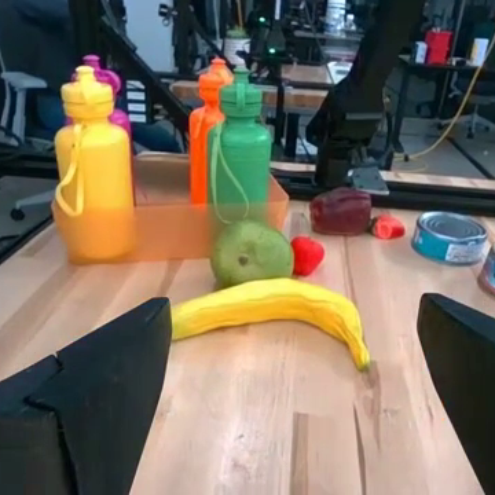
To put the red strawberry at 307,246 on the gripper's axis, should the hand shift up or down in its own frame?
down
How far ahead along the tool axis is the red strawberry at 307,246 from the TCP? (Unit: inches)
about 14.0 in
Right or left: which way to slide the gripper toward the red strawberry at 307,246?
right
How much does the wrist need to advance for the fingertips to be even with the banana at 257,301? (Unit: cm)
about 25.3 cm
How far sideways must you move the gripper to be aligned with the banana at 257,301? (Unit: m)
0.016 m left
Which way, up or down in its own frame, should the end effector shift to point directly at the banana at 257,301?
down
